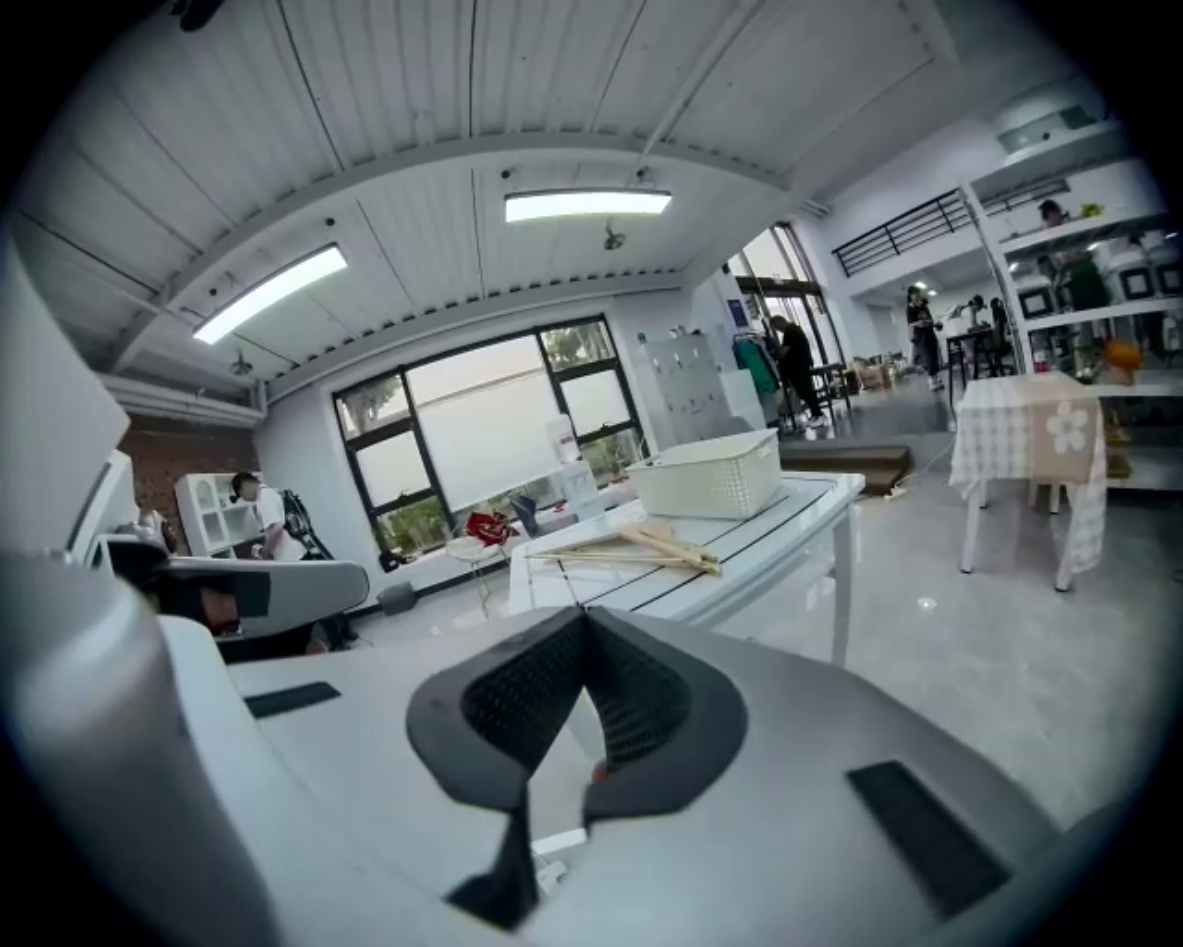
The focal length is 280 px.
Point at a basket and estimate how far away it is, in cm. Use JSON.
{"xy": [725, 478], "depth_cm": 54.3}
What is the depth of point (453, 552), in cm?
207.0
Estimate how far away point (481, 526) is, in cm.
217.5
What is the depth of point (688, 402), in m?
3.030
